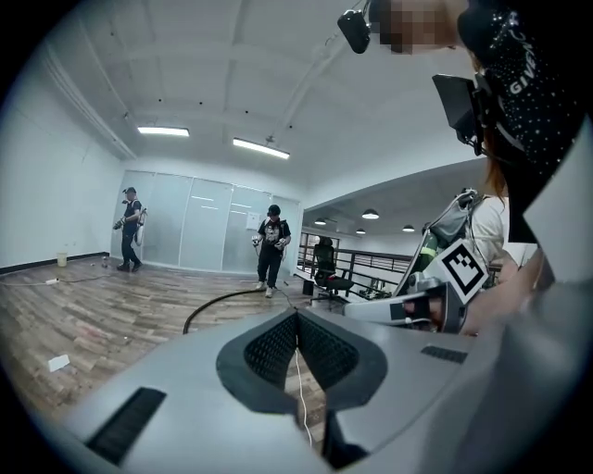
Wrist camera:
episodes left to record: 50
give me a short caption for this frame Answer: Fisheye gripper view of a large room with a wood-look floor and people standing around.
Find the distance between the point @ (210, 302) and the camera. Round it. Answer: 181 cm.
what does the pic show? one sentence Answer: A wide-angle view past a gripper's jaws into a bright indoor space, with two people in caps in the background and another person close on the right.
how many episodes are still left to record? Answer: There are 50 episodes left to record.
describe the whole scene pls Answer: It's a fisheye view over a grey gripper with dark textured jaws, looking out into a big white-walled room with a wood-look floor. Two people in dark clothes and caps stand near frosted glass panels at the back, and someone in a dark speckled top is close by on the right. There's also an office chair, a railing and a black-and-white square marker on the right side.
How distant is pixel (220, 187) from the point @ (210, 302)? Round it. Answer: 301 cm.
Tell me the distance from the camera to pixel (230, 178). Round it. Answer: 357 cm.
